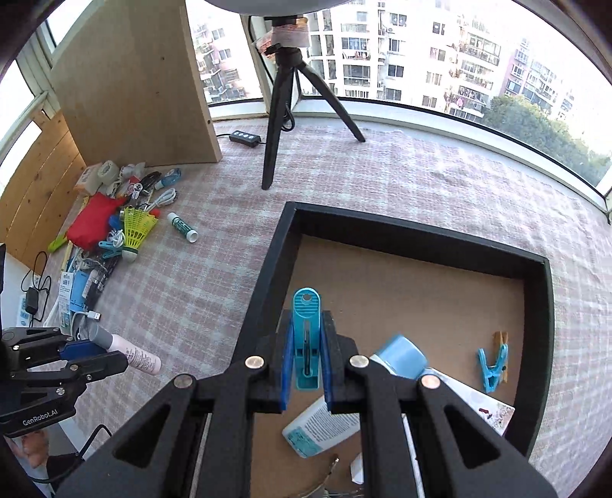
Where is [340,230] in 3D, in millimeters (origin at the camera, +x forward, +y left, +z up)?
(242, -35, 25)

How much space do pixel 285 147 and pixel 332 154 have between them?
7.9 centimetres

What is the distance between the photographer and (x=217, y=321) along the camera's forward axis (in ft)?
0.79

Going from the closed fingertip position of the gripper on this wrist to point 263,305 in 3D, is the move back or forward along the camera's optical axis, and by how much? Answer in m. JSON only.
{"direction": "forward", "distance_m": 0.064}

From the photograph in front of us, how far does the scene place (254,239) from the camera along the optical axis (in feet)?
0.91

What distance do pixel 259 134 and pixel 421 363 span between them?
1.354ft

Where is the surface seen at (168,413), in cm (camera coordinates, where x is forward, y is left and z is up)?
(5.4, 4.5, -5.2)

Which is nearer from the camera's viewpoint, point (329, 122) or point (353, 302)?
point (353, 302)

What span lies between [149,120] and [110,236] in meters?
0.21

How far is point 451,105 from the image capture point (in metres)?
0.29

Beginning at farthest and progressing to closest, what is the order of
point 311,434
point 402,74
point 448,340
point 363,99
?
point 363,99 > point 402,74 > point 448,340 > point 311,434

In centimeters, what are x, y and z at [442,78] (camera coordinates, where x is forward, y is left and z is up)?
(26.0, -22.6, 29.4)

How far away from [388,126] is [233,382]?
0.42 m

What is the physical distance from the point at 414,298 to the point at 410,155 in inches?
8.60

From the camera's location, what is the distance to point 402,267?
0.24m

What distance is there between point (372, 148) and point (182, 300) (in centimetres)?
34.1

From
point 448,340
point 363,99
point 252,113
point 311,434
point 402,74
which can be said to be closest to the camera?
point 311,434

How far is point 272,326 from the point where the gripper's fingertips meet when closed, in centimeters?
9.8

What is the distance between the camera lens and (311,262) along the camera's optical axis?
9.97 inches

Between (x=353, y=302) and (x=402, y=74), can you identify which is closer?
(x=353, y=302)

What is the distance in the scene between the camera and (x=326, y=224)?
0.24 metres

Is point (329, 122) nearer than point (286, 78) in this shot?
No

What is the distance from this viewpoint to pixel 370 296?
229 millimetres

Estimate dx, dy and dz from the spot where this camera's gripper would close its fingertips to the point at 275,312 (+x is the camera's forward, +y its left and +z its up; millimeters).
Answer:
(91, 31, -19)

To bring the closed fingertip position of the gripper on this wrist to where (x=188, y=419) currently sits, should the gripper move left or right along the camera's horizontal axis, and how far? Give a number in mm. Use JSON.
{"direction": "left", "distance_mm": 37}

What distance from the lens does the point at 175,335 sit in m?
0.24

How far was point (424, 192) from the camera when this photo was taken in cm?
27.8
